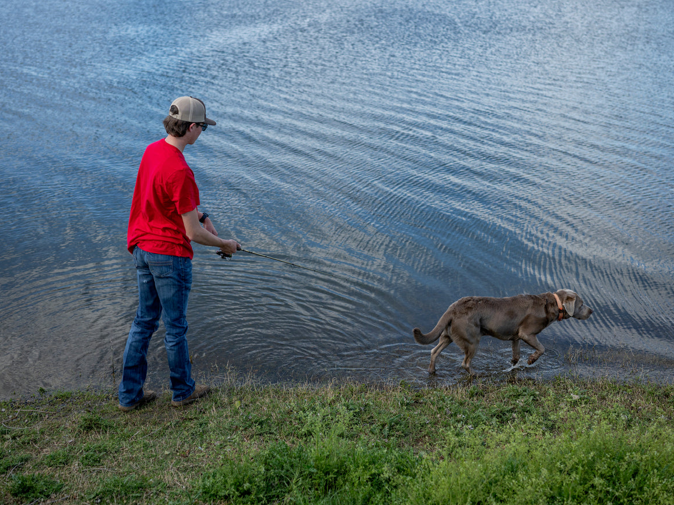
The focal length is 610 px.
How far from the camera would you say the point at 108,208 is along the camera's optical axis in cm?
1108

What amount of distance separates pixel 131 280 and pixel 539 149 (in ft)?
34.4

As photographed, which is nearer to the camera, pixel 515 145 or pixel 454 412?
pixel 454 412

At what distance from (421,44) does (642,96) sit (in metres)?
9.34

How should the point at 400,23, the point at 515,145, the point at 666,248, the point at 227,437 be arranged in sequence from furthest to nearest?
the point at 400,23 > the point at 515,145 > the point at 666,248 > the point at 227,437

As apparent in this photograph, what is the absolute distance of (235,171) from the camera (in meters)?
13.2

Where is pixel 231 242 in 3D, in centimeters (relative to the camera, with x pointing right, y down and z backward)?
(-98, -9, -562)

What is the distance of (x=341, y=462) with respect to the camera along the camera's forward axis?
4560 mm

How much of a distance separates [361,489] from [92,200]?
8.94 m

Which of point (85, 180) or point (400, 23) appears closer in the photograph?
point (85, 180)

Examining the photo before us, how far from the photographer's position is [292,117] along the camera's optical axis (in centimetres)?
1661

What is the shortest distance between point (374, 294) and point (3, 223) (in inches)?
256

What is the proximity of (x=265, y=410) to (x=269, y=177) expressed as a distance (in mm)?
7860

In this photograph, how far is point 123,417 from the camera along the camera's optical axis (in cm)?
568

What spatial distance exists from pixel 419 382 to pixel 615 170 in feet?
30.3

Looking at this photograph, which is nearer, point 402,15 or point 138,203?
point 138,203

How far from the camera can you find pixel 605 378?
7077mm

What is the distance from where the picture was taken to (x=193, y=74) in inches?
789

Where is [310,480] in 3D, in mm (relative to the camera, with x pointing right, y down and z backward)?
(-192, 1636, -4395)

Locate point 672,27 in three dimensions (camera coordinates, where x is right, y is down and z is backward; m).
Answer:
(16.16, -10.86, -29.75)

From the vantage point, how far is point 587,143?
1542cm

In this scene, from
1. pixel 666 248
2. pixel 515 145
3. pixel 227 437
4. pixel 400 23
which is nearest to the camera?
pixel 227 437

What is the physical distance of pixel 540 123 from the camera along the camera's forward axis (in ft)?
54.9
